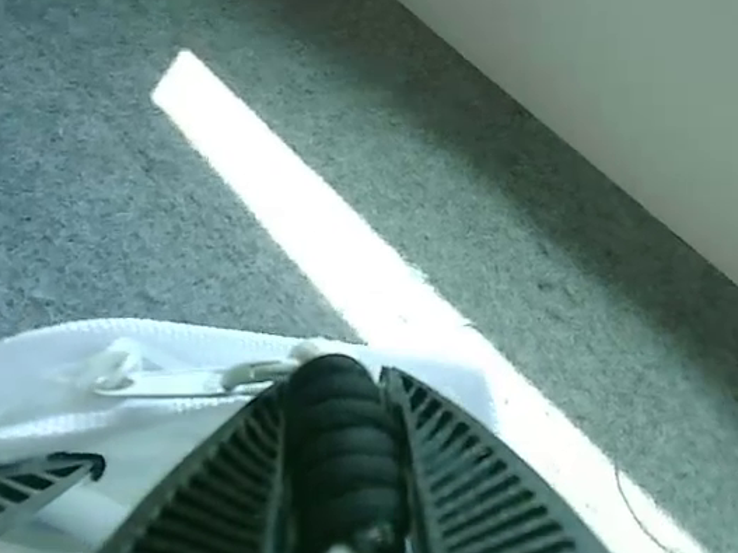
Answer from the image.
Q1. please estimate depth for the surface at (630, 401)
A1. 39.1 cm

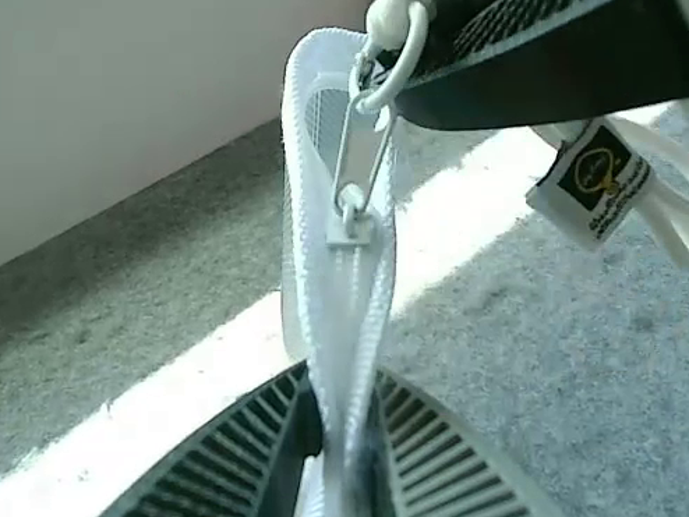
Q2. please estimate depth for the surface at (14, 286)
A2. 46.9 cm

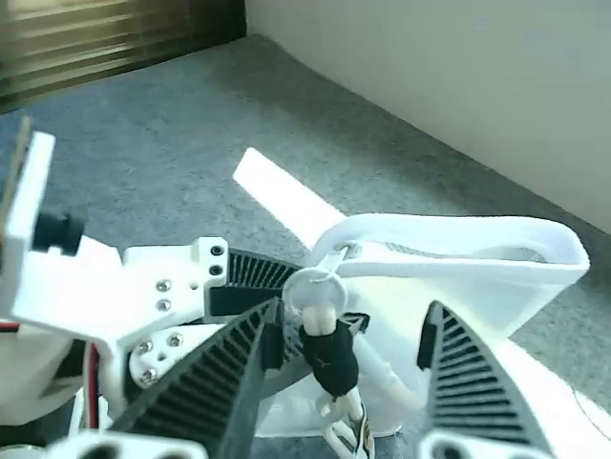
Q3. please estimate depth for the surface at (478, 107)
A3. 51.8 cm

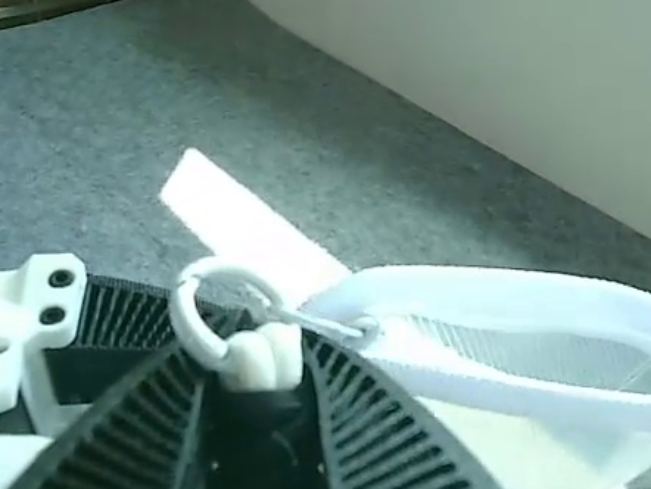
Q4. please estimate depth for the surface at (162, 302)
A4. 15.4 cm

